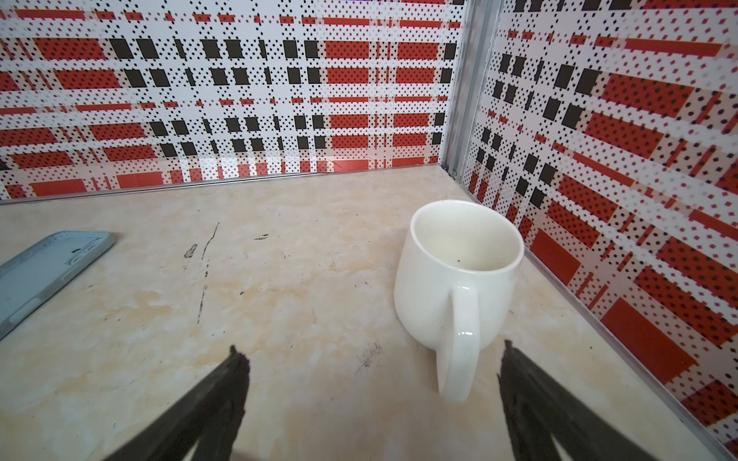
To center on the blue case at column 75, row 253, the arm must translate left.
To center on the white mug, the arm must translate right.
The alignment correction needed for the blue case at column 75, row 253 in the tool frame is 13 in left and 3 in down.
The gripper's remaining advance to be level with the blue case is 7 in.
